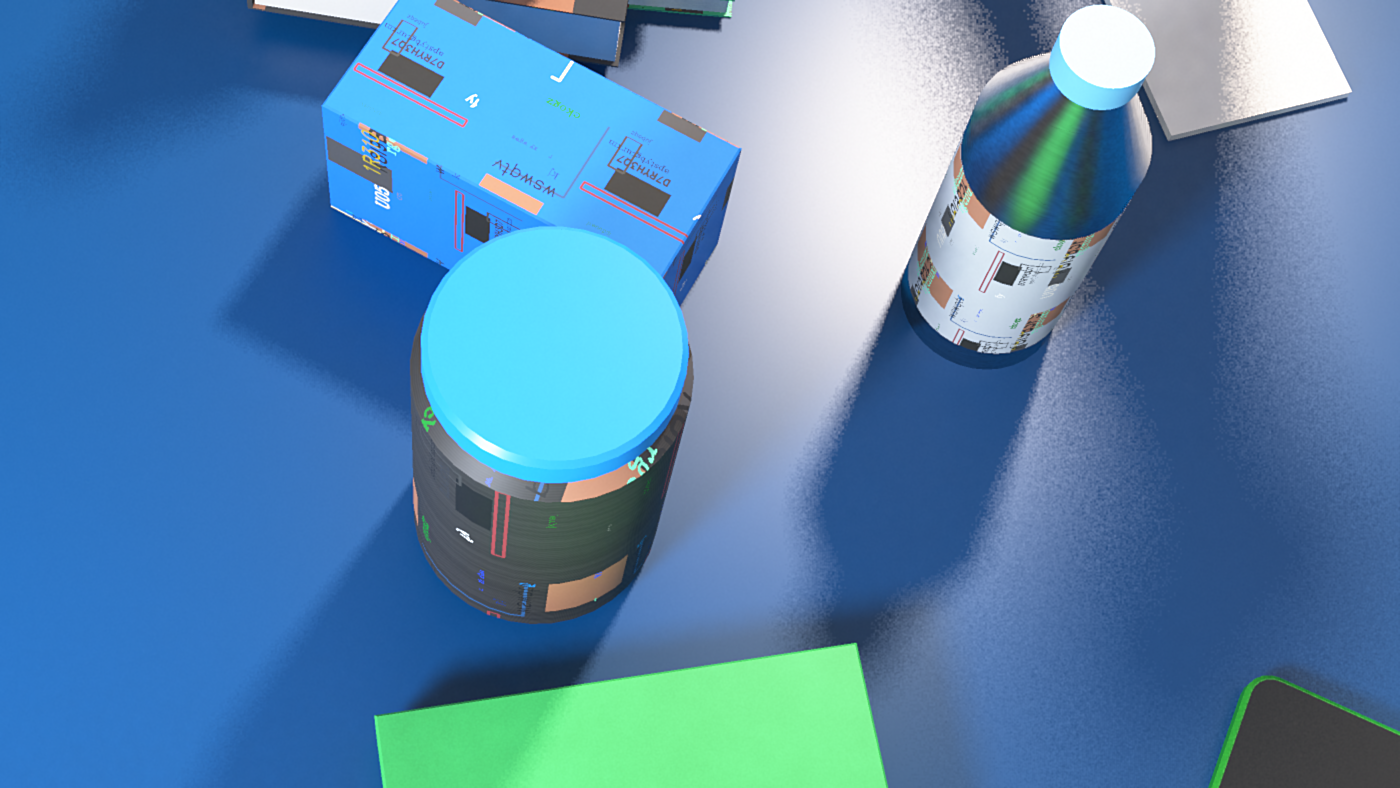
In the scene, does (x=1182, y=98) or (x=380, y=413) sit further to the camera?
(x=1182, y=98)

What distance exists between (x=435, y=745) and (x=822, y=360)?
8.31 inches

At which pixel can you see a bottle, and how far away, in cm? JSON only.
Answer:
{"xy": [1032, 193], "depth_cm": 72.0}

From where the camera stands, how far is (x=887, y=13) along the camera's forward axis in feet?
2.94

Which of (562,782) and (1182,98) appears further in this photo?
(1182,98)

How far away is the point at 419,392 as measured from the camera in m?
0.67

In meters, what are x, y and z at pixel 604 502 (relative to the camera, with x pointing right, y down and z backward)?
(-0.029, 0.033, -0.672)

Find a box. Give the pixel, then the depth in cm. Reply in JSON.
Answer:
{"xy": [515, 147], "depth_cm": 76.7}

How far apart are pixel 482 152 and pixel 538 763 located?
0.21 m

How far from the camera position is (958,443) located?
823mm

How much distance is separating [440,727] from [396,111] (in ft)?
0.69

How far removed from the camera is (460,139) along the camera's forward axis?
76.5cm

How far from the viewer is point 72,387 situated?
0.79 meters

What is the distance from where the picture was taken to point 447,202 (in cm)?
78.1

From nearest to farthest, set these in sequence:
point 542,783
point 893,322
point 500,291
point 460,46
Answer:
point 500,291 < point 542,783 < point 460,46 < point 893,322

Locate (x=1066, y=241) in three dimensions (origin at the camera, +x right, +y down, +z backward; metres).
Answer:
(0.122, -0.051, -0.741)

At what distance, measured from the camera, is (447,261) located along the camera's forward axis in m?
0.82

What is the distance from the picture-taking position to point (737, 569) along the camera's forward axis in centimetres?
79.4

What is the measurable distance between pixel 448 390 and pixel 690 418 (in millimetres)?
179
